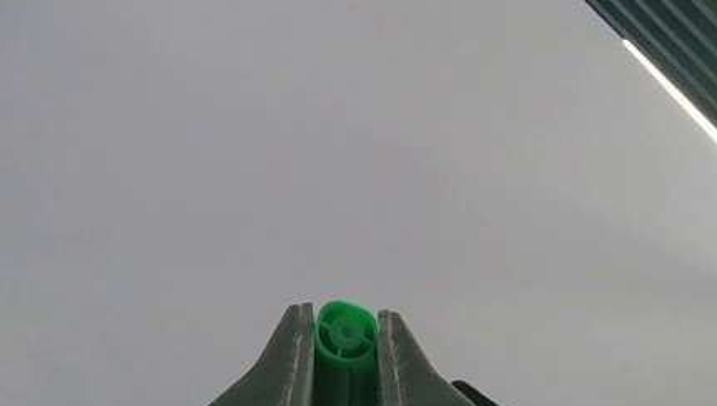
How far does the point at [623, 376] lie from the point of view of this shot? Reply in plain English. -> The depth of the point at [623, 376] is 813 mm.
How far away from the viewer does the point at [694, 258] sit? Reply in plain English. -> The point at [694, 258] appears at a camera distance of 821 mm.
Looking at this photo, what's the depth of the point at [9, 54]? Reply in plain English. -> The camera is separated from the point at [9, 54] by 857 mm.
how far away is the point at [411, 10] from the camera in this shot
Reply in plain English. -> The point at [411, 10] is at a depth of 850 mm.
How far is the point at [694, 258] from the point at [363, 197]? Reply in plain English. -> The distance of the point at [694, 258] from the point at [363, 197] is about 390 mm.
